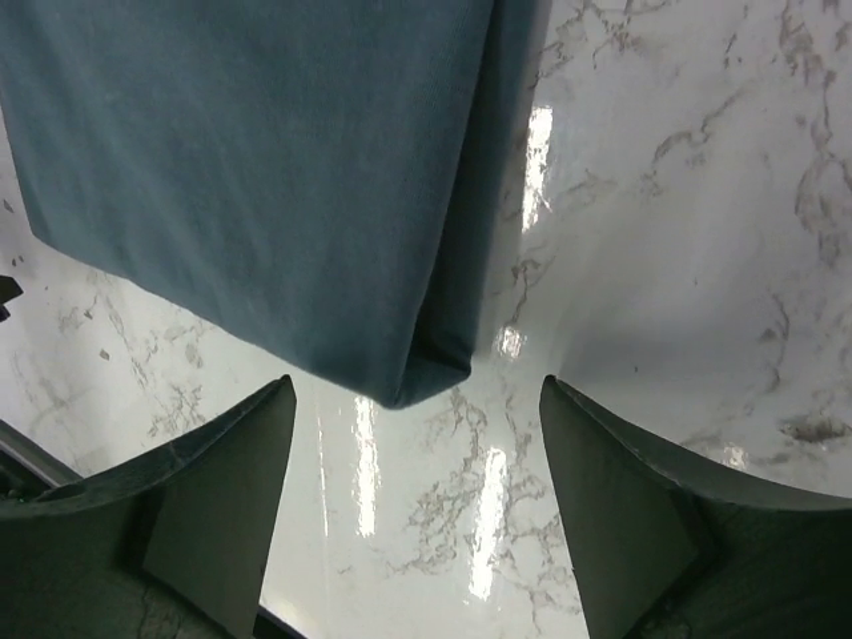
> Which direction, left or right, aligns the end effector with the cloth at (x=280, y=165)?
Left.
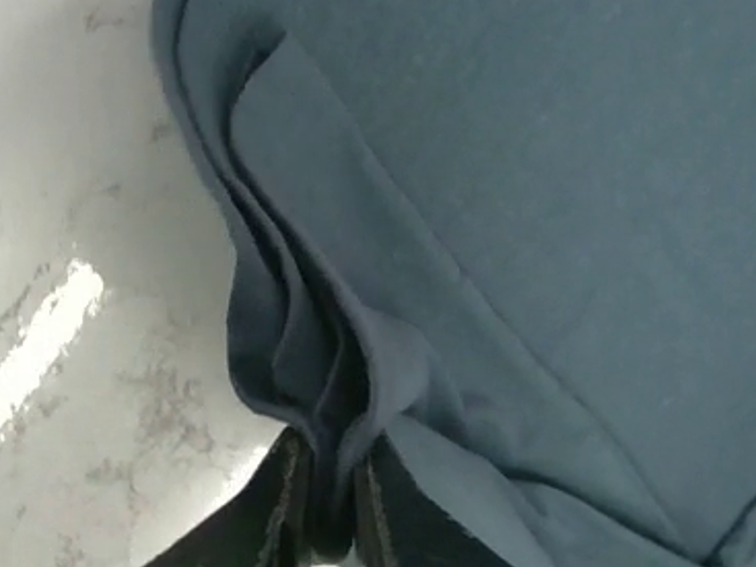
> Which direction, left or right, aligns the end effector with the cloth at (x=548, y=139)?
Right.
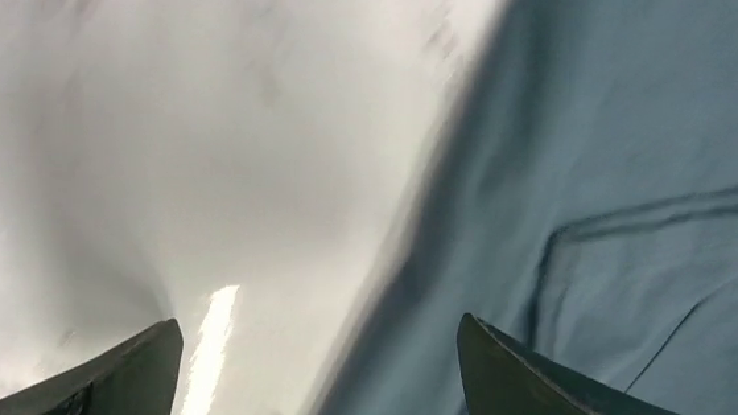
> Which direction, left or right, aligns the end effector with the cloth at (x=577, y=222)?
Right.
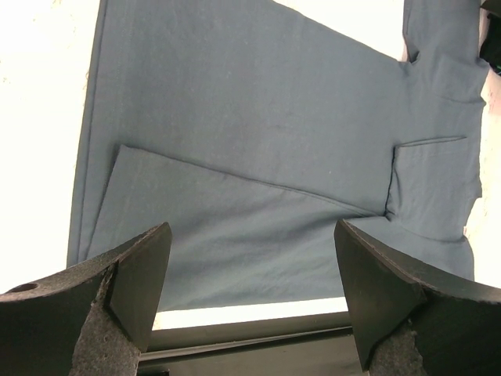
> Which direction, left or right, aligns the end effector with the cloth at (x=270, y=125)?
Right.
